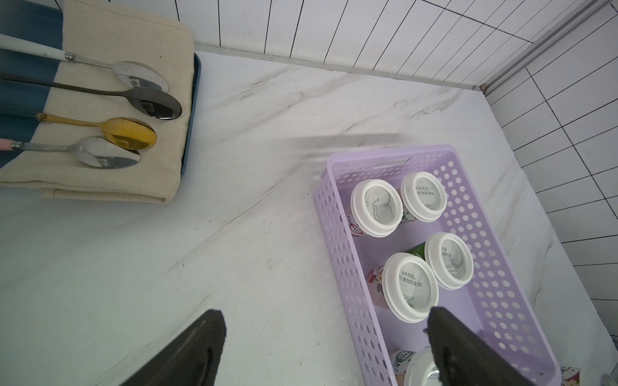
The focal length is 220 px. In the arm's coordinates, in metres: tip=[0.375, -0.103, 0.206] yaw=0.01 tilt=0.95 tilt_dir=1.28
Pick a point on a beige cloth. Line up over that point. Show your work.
Beige cloth: at (110, 32)
Spot straight below the gripper: (256, 305)
Error right in the image ≈ -0.216 m
Error up in the image ≈ 0.294 m
Image right, in the arm's axes = (cos(yaw), sin(yaw)) = (cos(0.01), sin(0.01)) = (1.000, 0.010)
Image up, in the arm's axes = (-sin(yaw), cos(yaw)) = (-0.010, 1.000)
Move = error right * image right + error up * image up = -0.216 * (1.000, 0.010) + 0.294 * (-0.010, 1.000) = (-0.219, 0.292) m
New position = tip + move = (0.375, -0.103) + (-0.219, 0.292) = (0.156, 0.189) m
Length of the move = sqrt((-0.219)^2 + 0.292^2) = 0.365 m
Lined up before moving (within 0.02 m)? 0.365 >= 0.02, so no
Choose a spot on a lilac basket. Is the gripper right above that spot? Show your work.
Lilac basket: at (490, 304)
Spot straight below the gripper: (256, 305)
Error right in the image ≈ 0.361 m
Error up in the image ≈ -0.004 m
Image right, in the arm's axes = (cos(yaw), sin(yaw)) = (cos(0.01), sin(0.01)) = (1.000, 0.010)
Image up, in the arm's axes = (-sin(yaw), cos(yaw)) = (-0.010, 1.000)
Move = error right * image right + error up * image up = 0.361 * (1.000, 0.010) + (-0.004) * (-0.010, 1.000) = (0.361, 0.000) m
New position = tip + move = (0.375, -0.103) + (0.361, 0.000) = (0.736, -0.103) m
Length of the move = sqrt(0.361^2 + 0.000^2) = 0.361 m
Lined up (within 0.02 m)? 0.361 >= 0.02, so no
